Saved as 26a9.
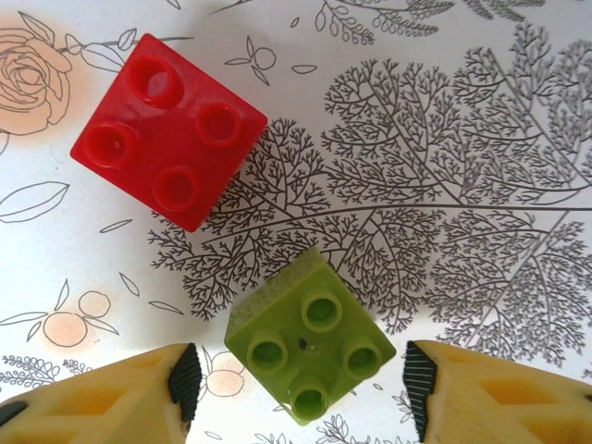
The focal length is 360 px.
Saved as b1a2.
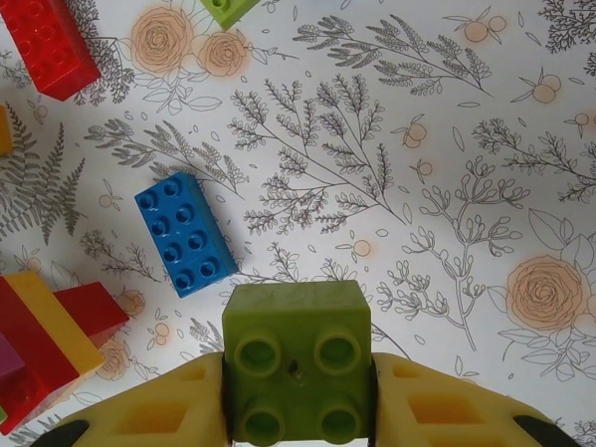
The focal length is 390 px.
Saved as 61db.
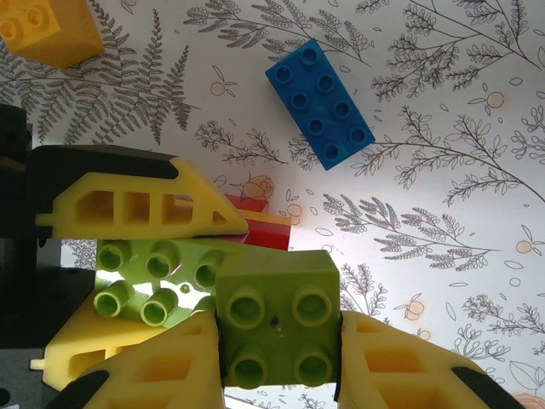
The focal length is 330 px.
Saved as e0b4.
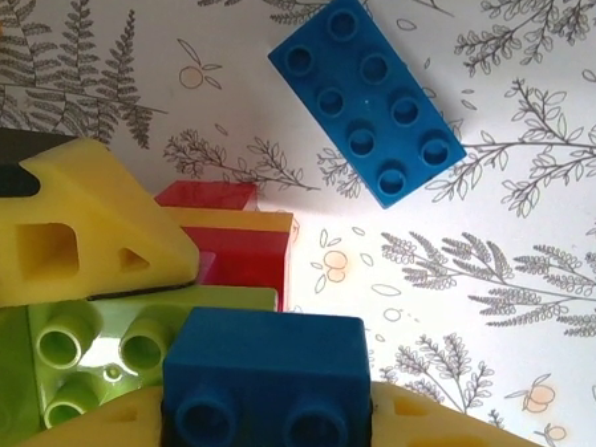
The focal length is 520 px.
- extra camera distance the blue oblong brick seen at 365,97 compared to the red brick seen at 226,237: 3.0 cm
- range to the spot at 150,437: 7.1 cm
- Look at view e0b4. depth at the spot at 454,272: 20.1 cm
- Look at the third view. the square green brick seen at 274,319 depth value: 8.3 cm
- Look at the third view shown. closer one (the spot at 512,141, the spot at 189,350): the spot at 189,350
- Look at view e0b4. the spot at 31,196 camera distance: 8.5 cm
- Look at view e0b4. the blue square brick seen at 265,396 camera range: 7.6 cm
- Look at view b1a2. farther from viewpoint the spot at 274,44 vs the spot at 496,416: the spot at 274,44
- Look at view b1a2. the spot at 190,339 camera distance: 23.3 cm
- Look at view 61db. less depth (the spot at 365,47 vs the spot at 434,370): the spot at 434,370
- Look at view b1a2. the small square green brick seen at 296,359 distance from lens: 8.2 cm
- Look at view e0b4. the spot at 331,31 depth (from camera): 15.3 cm
